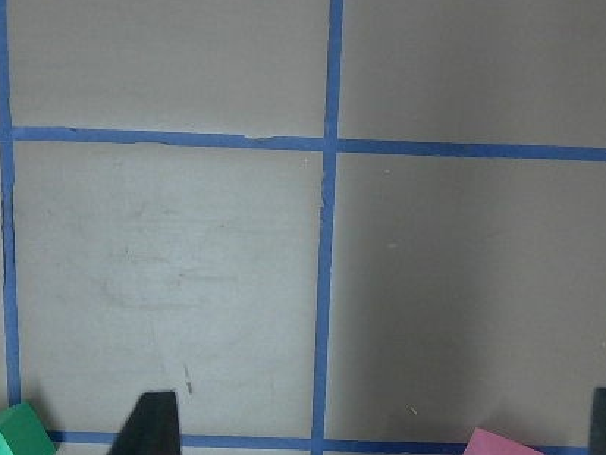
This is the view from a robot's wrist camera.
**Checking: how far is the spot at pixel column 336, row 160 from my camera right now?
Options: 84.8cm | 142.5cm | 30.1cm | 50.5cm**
50.5cm

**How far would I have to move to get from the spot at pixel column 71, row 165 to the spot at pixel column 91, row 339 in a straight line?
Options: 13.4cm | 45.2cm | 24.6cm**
13.4cm

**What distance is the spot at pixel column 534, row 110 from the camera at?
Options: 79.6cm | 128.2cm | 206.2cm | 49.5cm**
49.5cm

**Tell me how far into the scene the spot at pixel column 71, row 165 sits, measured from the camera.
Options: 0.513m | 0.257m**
0.513m

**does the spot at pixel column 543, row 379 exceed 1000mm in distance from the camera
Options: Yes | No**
No

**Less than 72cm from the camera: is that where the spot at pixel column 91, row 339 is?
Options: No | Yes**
Yes

